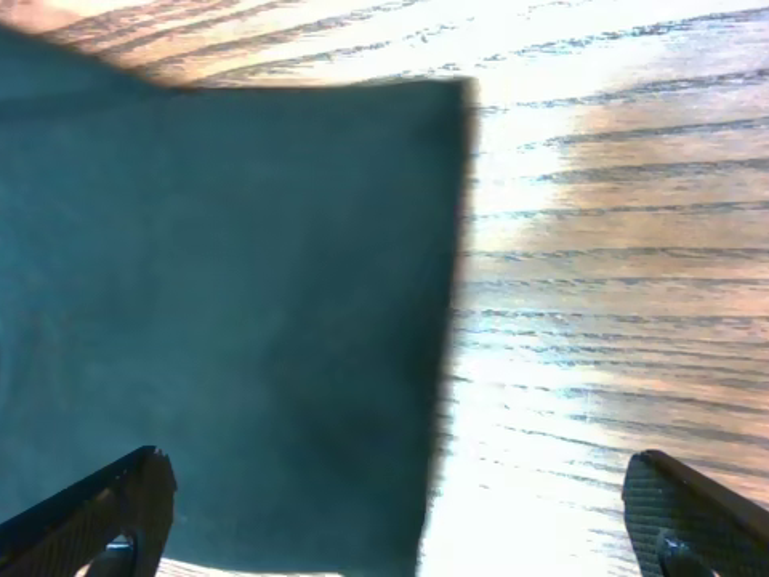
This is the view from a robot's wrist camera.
What's the distance between the gripper's fingertips and the black cloth near (172, 254)?
1: 0.109 m
2: 0.154 m
3: 0.218 m
Answer:
1: 0.109 m
